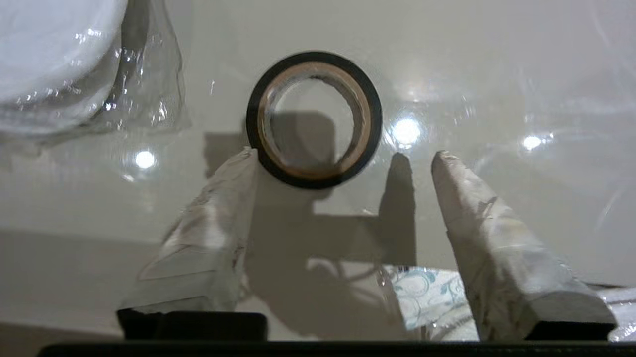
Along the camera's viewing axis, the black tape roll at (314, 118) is 34.6cm out.
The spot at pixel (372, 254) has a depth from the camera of 36.2cm.
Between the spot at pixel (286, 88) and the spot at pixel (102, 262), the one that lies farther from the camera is the spot at pixel (102, 262).
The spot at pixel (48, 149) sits 38.2cm from the camera.
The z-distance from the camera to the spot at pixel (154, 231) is 38.3cm.
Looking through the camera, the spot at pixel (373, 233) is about 35.9cm away.
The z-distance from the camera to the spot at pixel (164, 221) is 38.1cm.
